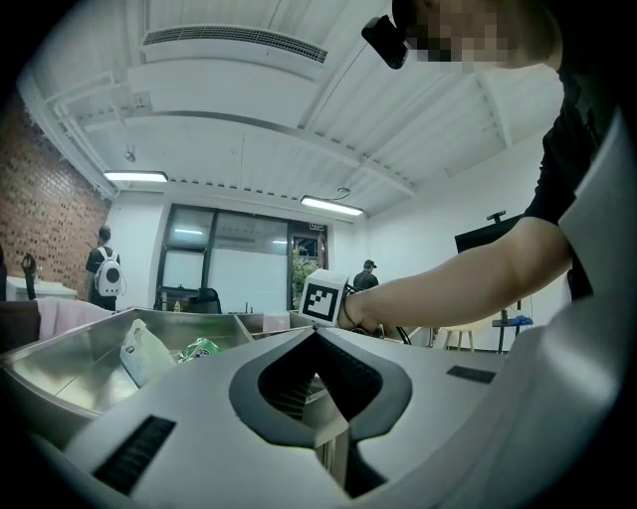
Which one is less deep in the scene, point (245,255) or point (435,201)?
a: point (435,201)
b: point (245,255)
a
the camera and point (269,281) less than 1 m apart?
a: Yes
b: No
b
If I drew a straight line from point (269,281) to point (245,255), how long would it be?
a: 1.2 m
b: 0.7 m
b
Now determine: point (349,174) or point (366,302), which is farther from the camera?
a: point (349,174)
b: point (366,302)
a
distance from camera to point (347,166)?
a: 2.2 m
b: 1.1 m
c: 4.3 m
a
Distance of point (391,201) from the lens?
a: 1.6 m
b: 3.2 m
b
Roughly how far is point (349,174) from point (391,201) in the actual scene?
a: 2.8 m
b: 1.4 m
b
